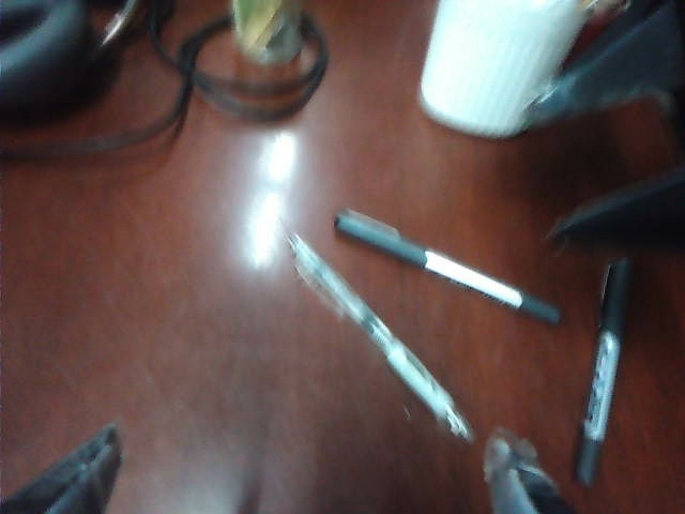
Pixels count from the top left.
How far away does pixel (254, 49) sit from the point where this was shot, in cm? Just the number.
36.2

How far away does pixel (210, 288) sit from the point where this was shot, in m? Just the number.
0.267

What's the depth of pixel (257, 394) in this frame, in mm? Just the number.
238

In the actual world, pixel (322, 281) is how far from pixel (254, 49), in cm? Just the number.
19.7

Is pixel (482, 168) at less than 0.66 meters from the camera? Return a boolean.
True

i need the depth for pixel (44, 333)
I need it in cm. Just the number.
24.7

